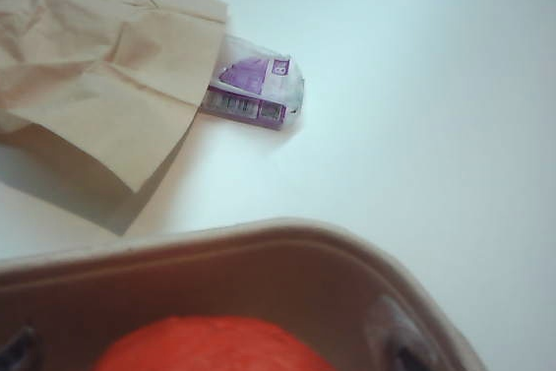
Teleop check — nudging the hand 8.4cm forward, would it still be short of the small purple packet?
yes
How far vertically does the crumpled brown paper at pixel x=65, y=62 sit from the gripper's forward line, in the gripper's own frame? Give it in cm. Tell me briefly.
Target offset 2.4cm up.
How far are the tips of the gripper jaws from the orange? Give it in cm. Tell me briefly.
roughly 1.0cm
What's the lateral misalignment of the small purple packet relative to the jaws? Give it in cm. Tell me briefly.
Approximately 1.0cm to the right.
